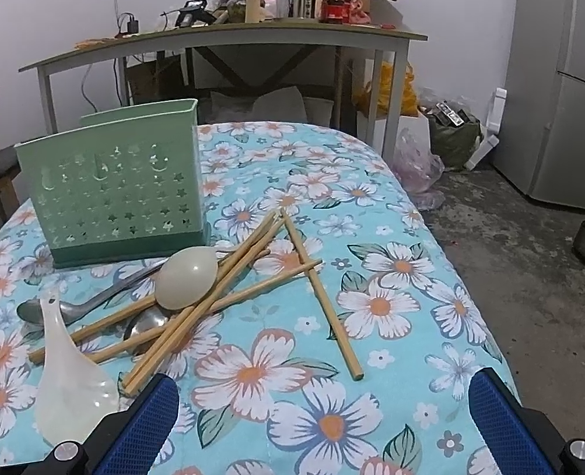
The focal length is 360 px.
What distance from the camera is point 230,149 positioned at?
582 millimetres

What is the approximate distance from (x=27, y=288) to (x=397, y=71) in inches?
34.88

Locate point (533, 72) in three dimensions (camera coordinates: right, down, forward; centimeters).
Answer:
(128.8, -96.2, 150.1)

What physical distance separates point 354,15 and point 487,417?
1.68 meters

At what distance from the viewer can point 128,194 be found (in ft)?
1.02

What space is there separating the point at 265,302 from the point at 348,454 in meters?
0.14

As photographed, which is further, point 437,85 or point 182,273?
point 437,85

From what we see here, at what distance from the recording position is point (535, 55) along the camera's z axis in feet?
4.78

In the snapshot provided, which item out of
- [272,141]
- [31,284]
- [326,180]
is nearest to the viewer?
[31,284]

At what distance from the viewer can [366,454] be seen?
0.18m

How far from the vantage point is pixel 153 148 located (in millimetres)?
291

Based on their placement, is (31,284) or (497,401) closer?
(497,401)

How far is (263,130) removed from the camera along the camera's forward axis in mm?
631

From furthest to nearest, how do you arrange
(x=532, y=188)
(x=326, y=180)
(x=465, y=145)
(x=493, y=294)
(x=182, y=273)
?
(x=465, y=145), (x=532, y=188), (x=493, y=294), (x=326, y=180), (x=182, y=273)

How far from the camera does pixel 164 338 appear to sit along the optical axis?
234mm

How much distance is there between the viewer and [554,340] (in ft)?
2.78

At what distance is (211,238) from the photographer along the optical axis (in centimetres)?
37.5

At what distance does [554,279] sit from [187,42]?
145.5cm

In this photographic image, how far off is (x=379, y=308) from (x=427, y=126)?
168.1 cm

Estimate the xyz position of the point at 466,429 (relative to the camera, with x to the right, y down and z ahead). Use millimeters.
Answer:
(110, 121, 186)

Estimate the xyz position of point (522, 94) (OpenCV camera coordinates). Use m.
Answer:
(1.287, -0.867, 1.636)

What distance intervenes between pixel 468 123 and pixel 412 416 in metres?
1.95

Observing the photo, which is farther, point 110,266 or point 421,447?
point 110,266
